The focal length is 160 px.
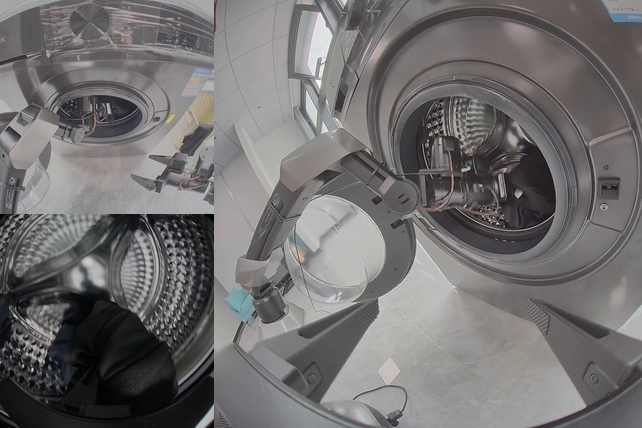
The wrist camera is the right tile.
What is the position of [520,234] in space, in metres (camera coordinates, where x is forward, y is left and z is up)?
(0.288, -0.186, -0.041)

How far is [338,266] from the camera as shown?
0.42 m

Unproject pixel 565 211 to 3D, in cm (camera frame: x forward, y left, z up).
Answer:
(13.6, -14.8, 0.4)

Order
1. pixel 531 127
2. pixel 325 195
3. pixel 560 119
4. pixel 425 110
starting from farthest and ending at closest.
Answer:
pixel 325 195, pixel 425 110, pixel 531 127, pixel 560 119

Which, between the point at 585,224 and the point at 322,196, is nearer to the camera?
the point at 585,224

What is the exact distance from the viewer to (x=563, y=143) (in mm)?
104

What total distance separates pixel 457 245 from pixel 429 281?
1.547 ft

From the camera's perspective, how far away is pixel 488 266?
1.120 feet

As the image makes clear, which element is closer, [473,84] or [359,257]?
[473,84]

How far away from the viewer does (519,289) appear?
0.30 m

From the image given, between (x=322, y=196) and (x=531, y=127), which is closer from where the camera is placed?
(x=531, y=127)

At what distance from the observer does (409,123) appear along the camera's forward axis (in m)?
0.24

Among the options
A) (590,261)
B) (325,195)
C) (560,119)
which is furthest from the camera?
(325,195)

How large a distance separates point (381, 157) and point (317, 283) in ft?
1.40

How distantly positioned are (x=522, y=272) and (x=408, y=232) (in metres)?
0.28

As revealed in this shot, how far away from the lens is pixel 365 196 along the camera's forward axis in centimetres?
36.6

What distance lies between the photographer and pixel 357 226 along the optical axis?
37.6 cm

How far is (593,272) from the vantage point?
138 millimetres

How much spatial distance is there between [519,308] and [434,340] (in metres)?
0.34

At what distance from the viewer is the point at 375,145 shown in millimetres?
336

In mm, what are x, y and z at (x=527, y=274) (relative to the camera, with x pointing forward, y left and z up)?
(256, -186, -115)

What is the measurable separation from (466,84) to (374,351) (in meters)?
0.89

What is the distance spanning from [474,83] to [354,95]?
251mm
